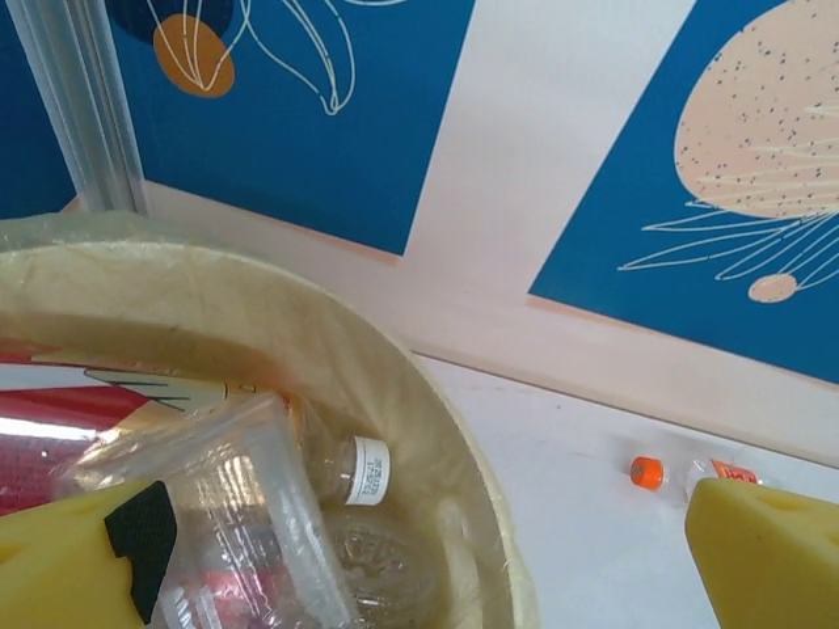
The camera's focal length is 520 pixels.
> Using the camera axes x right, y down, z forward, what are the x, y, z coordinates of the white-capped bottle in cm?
(-2.6, 6.9, 22.4)
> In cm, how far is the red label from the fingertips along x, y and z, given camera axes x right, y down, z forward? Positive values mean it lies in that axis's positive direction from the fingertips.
(-13.4, 0.6, 9.0)
